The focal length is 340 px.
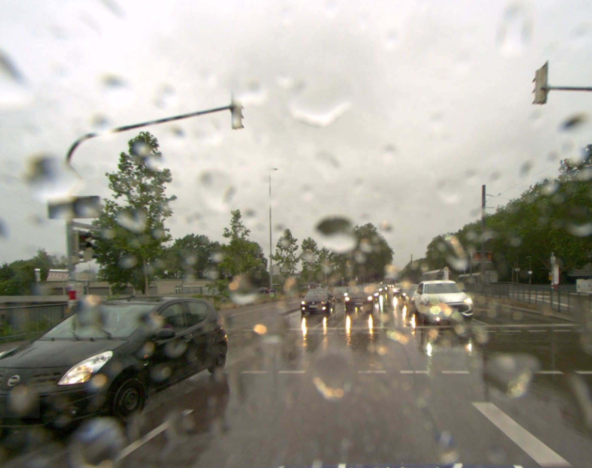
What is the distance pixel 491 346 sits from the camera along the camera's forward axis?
7945 millimetres

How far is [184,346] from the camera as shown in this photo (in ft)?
16.9

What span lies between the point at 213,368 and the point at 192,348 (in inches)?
35.2

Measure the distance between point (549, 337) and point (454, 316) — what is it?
5987mm

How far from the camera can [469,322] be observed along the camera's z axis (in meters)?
11.9

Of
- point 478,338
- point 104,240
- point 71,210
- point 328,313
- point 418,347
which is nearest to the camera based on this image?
point 418,347

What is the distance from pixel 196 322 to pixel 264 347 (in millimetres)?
3226

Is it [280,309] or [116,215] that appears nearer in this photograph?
[116,215]

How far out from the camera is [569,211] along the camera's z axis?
142 feet

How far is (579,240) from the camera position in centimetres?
4111

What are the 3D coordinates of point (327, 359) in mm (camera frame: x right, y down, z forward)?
(712, 2839, 7422)

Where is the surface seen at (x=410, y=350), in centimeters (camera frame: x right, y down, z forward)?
(292, 294, 807)

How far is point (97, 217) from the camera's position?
1049cm

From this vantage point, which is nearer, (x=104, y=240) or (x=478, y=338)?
(x=478, y=338)

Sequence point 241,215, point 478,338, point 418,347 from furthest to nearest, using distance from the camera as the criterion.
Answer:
point 241,215 > point 478,338 > point 418,347

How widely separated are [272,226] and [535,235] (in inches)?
1831

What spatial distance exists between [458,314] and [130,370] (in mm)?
10654

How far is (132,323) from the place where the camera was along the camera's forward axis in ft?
19.2

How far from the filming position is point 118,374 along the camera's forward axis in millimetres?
4031

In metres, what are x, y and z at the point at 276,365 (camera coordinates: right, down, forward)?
(-0.41, 2.82, 7.12)

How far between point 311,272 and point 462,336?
140 feet

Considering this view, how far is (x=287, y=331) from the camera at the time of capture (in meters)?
12.9

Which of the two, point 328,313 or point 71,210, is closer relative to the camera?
point 71,210
